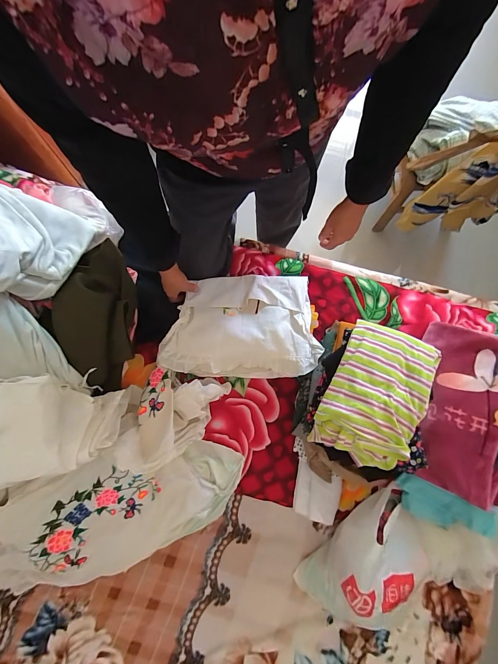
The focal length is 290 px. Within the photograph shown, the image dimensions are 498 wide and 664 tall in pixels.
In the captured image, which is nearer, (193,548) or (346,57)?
(346,57)

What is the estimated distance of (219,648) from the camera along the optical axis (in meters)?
0.67

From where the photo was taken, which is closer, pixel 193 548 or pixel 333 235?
pixel 333 235

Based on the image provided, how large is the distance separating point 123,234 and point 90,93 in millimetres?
600

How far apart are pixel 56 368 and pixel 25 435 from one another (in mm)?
135

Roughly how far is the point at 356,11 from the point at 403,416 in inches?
20.86

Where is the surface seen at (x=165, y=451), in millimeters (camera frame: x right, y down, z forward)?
(-158, 227, 540)

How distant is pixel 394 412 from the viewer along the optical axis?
1.679 feet

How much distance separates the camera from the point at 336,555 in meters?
0.63

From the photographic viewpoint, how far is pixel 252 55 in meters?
0.20

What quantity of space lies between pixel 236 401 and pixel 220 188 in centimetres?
49.3

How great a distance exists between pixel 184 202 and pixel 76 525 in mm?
733

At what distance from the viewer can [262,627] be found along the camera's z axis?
0.68 m

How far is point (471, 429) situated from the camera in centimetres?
56.5

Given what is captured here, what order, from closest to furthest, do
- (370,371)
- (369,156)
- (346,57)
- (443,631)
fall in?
(346,57) → (369,156) → (370,371) → (443,631)

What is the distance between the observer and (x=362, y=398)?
528 mm

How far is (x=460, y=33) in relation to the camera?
30.7 cm

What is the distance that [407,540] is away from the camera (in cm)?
60.9

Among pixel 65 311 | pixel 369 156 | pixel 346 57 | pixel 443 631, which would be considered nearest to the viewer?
pixel 346 57

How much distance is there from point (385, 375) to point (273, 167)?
415 millimetres

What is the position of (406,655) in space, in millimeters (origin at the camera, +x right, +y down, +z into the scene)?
(370, 757, 666)

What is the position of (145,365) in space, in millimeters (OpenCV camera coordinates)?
(-265, 86, 730)

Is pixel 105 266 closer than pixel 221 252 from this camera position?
Yes
